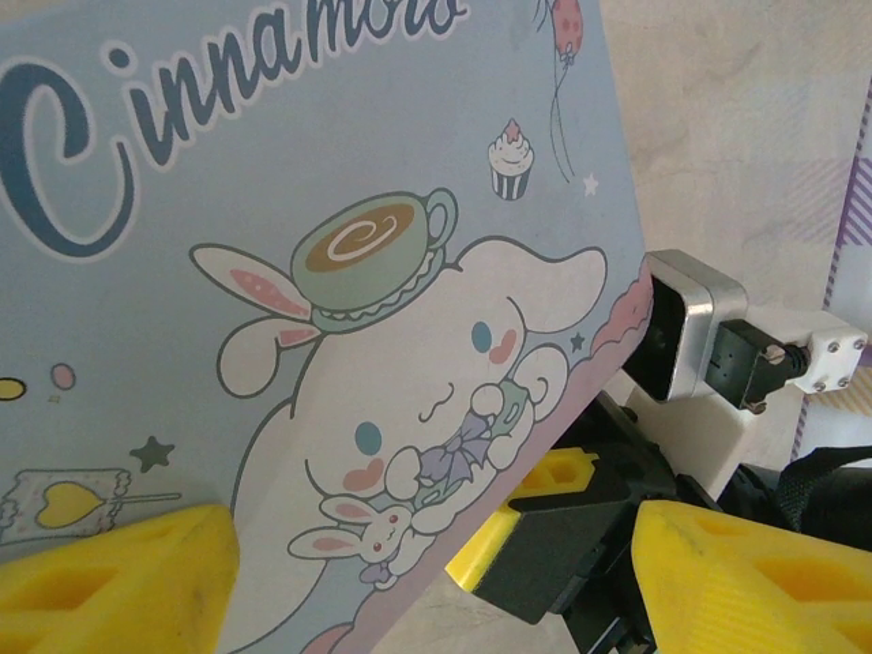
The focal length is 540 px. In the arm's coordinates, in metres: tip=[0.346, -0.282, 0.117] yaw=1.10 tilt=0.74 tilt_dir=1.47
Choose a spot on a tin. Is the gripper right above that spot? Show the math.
Tin: at (341, 164)
Where the gripper would land: (362, 484)
Offset right in the picture ~ -0.004 m
Offset up in the picture ~ 0.063 m
Picture right, in the arm's axes = (cos(yaw), sin(yaw)) = (cos(1.10), sin(1.10)) = (0.454, 0.891)
Picture up, in the arm's axes = (-sin(yaw), cos(yaw)) = (-0.891, 0.454)
Move = offset right * picture right + offset up * picture up = -0.004 * (0.454, 0.891) + 0.063 * (-0.891, 0.454) = (-0.058, 0.025) m
New position = tip + move = (0.346, -0.282) + (-0.058, 0.025) = (0.288, -0.257) m
Length of the move = sqrt((-0.058)**2 + 0.025**2) = 0.063 m
Lined up (within 0.02 m)? 0.063 >= 0.02, so no
